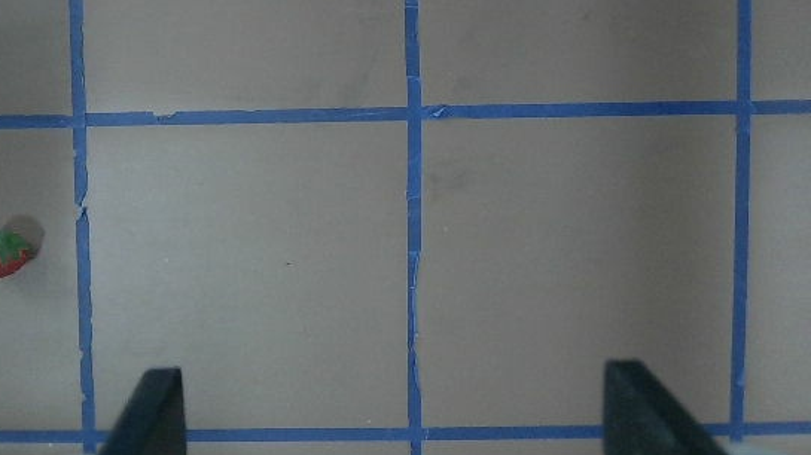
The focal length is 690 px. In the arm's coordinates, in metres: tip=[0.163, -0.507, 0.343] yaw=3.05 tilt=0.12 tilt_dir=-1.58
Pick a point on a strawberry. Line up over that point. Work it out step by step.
Strawberry: at (5, 255)
Where the gripper would land: (364, 216)
Error right in the picture ≈ -0.252 m
Error up in the picture ≈ -0.019 m
Picture right, in the arm's axes = (cos(yaw), sin(yaw)) = (cos(3.05), sin(3.05)) = (-0.996, 0.091)
Picture up, in the arm's axes = (-sin(yaw), cos(yaw)) = (-0.091, -0.996)
Move = error right × picture right + error up × picture up = -0.252 × (-0.996, 0.091) + (-0.019) × (-0.091, -0.996) = (0.253, -0.004) m
Target = tip + move = (0.163, -0.507) + (0.253, -0.004) = (0.416, -0.511) m
Length of the move = √(0.253² + (-0.004)²) = 0.253 m
Lined up before the move (within 0.02 m)? 0.253 ≥ 0.02, so no
